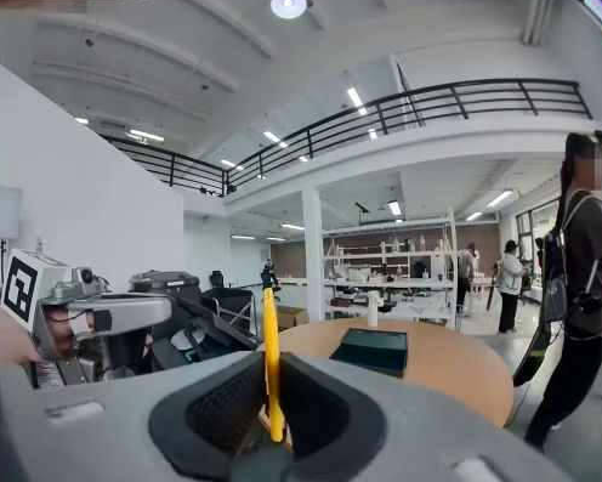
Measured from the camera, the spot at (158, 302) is 0.15 m away.
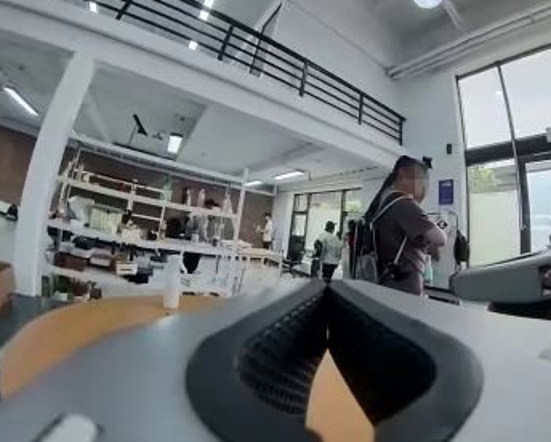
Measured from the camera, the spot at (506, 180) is 2.82 m away.
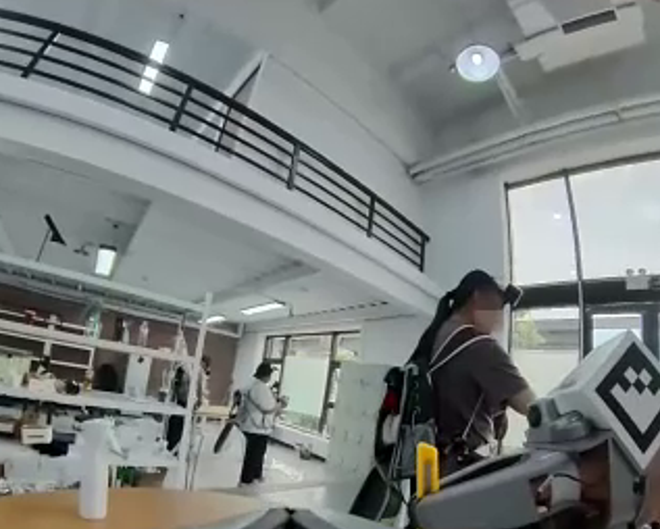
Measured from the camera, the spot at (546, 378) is 3.41 m away.
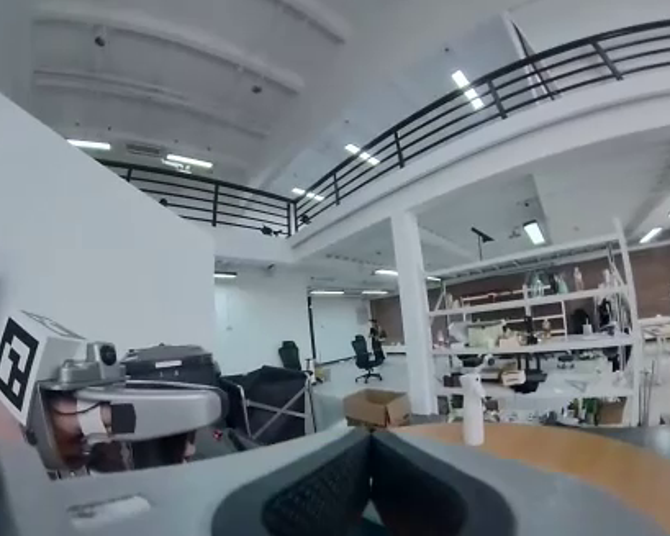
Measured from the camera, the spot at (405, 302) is 2.58 m away.
